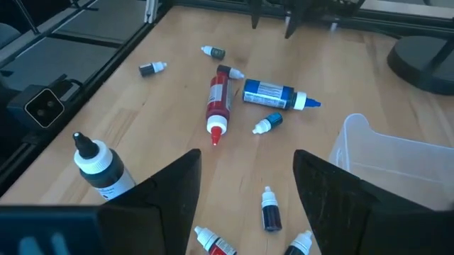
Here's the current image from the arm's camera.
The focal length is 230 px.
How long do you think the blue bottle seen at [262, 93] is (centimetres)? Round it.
About 12 centimetres.
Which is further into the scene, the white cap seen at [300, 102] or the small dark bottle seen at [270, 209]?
The white cap.
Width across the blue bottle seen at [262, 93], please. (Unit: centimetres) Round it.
About 3 centimetres.
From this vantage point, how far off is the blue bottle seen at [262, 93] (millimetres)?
About 349 millimetres.
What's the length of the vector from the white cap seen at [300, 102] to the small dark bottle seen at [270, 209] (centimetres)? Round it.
About 17 centimetres.
